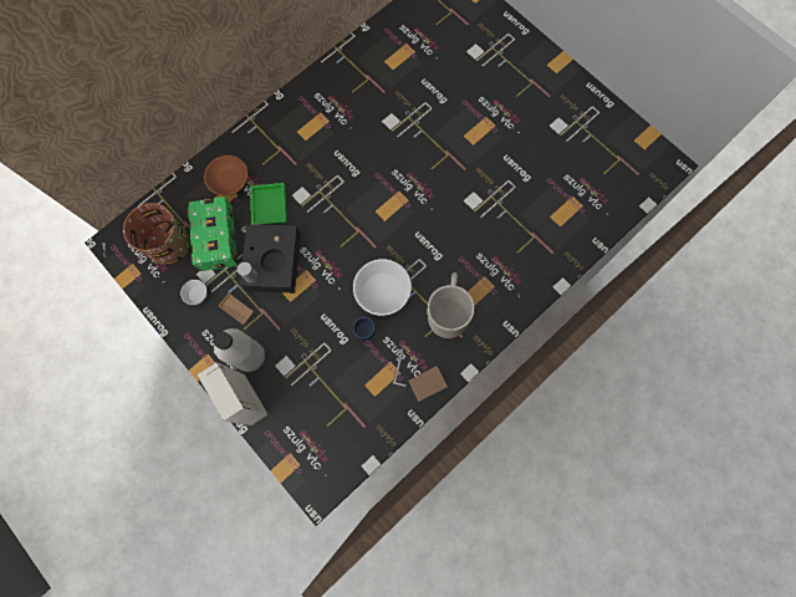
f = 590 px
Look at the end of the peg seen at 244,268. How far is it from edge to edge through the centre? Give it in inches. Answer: 1.0 inches.
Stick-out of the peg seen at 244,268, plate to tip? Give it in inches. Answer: 2.0 inches.
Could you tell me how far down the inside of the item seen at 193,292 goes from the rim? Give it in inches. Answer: 0.7 inches.
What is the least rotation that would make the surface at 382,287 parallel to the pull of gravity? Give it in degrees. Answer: 90°.
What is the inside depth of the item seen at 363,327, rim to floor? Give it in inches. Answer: 1.3 inches.
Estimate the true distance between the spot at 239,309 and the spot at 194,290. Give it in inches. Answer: 4.1 inches.
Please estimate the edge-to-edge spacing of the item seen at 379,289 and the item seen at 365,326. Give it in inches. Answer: 0.4 inches.
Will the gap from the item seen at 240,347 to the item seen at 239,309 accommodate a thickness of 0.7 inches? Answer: Yes.
